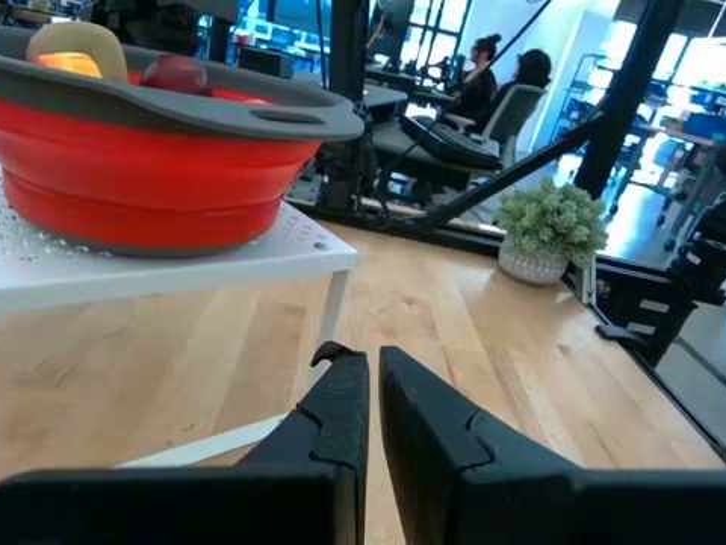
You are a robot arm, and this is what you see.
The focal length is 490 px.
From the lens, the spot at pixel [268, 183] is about 21.9 cm away.
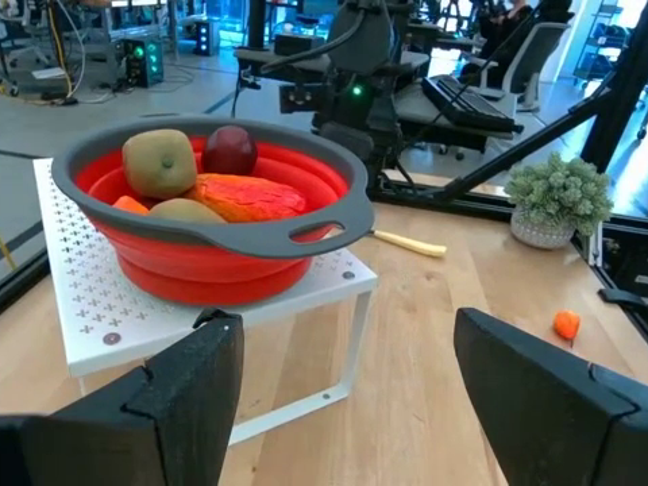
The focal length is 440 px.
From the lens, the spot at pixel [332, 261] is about 34.9 cm away.
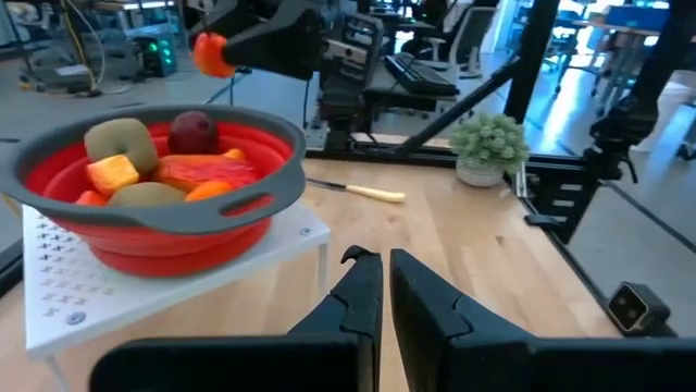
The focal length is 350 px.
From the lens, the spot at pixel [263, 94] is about 371.3 cm away.
